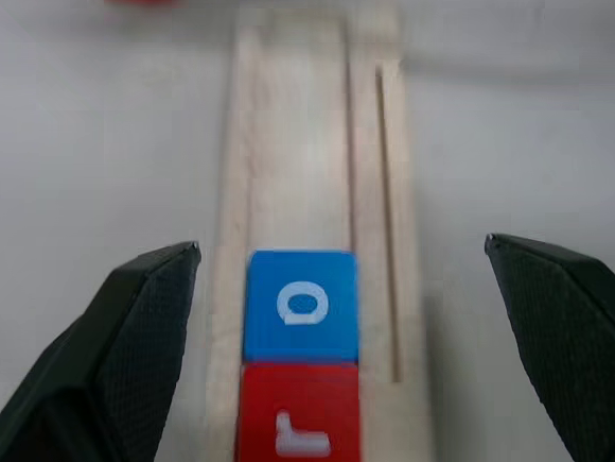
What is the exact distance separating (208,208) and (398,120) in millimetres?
74

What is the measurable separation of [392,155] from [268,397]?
89 mm

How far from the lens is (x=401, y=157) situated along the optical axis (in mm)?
146

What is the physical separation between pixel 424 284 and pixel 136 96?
0.404 ft

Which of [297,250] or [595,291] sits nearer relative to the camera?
[595,291]

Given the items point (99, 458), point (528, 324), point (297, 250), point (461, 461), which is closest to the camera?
point (99, 458)

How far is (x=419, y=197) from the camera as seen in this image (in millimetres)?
141

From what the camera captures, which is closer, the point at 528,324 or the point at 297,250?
the point at 528,324

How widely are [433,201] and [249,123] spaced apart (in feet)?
0.229

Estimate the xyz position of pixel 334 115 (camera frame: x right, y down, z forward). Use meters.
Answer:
(0.010, -0.042, 0.152)

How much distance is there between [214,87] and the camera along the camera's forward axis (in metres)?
0.157

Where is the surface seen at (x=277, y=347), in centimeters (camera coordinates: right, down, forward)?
(-0.8, 3.1, 11.1)

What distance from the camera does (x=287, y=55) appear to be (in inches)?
6.38

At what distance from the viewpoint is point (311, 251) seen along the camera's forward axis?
0.123 meters

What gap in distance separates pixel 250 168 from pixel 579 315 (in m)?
0.106

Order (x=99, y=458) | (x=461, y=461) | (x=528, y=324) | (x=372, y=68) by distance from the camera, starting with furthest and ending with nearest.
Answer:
(x=372, y=68)
(x=461, y=461)
(x=528, y=324)
(x=99, y=458)

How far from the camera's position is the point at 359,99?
0.154m

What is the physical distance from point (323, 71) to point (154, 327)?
4.72 inches

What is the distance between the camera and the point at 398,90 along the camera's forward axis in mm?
156

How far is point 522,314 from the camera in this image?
8.8 centimetres

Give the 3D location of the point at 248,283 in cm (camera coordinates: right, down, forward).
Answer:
(-1.7, 1.5, 12.1)

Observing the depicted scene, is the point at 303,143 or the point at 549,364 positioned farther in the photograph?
the point at 303,143

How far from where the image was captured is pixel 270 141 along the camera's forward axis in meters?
0.149
